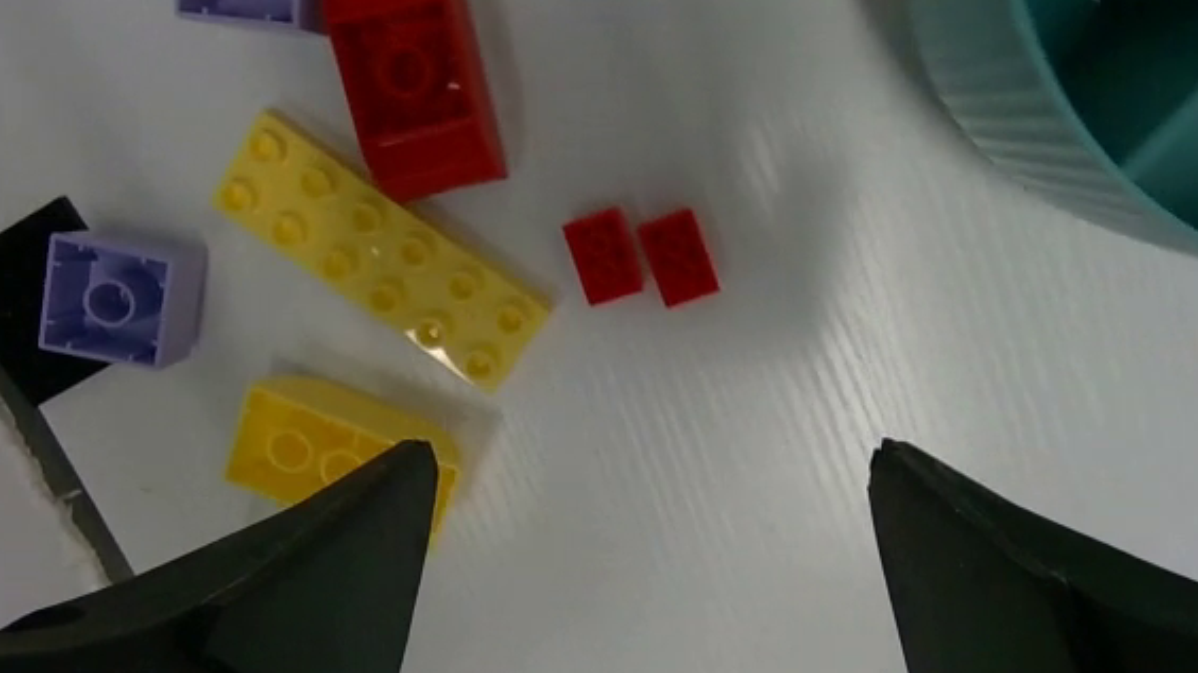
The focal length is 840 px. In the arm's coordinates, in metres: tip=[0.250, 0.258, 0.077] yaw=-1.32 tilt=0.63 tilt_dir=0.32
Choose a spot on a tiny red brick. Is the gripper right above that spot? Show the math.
Tiny red brick: pixel (672, 238)
Where the gripper would land: (669, 339)
Error right in the picture ≈ 0.000 m
Error up in the picture ≈ 0.030 m
Picture right, in the arm's axes = (cos(yaw), sin(yaw)) = (cos(-1.32), sin(-1.32)) = (0.248, -0.969)
Picture up, in the arm's axes = (-sin(yaw), cos(yaw)) = (0.969, 0.248)
Move = error right × picture right + error up × picture up = 0.000 × (0.248, -0.969) + 0.030 × (0.969, 0.248) = (0.029, 0.007) m
New position = tip + move = (0.250, 0.258) + (0.029, 0.007) = (0.279, 0.265) m
Length of the move = √(0.029² + 0.007²) = 0.030 m
Lined up (within 0.02 m)? 0.030 ≥ 0.02, so no
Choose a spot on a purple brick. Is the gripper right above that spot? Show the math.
Purple brick: pixel (124, 296)
Where the gripper would land: (669, 339)
Error right in the picture ≈ -0.151 m
Error up in the picture ≈ 0.016 m
Picture right, in the arm's axes = (cos(yaw), sin(yaw)) = (cos(-1.32), sin(-1.32)) = (0.248, -0.969)
Picture up, in the arm's axes = (-sin(yaw), cos(yaw)) = (0.969, 0.248)
Move = error right × picture right + error up × picture up = -0.151 × (0.248, -0.969) + 0.016 × (0.969, 0.248) = (-0.022, 0.150) m
New position = tip + move = (0.250, 0.258) + (-0.022, 0.150) = (0.228, 0.408) m
Length of the move = √((-0.022)² + 0.150²) = 0.152 m
Lined up (within 0.02 m)? 0.152 ≥ 0.02, so no
